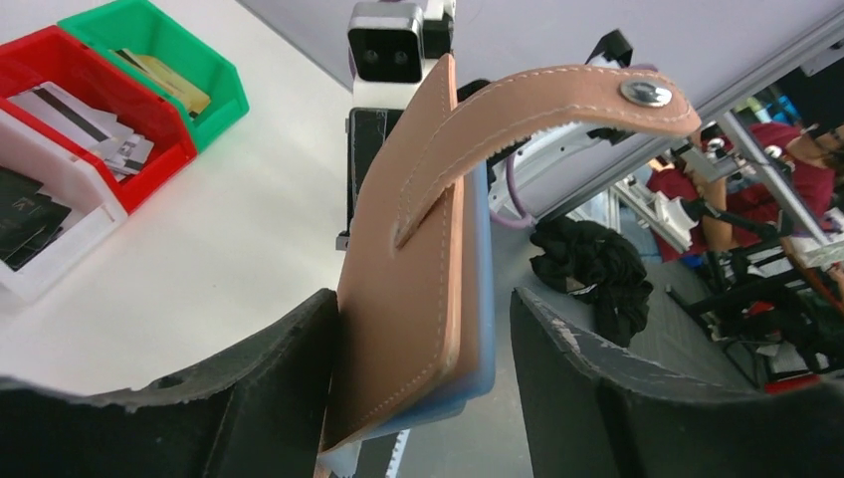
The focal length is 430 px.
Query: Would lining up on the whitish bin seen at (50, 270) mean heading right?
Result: no
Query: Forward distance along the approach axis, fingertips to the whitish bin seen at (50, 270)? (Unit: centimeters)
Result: 14.8 centimeters
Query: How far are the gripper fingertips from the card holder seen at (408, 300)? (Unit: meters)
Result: 0.044 meters
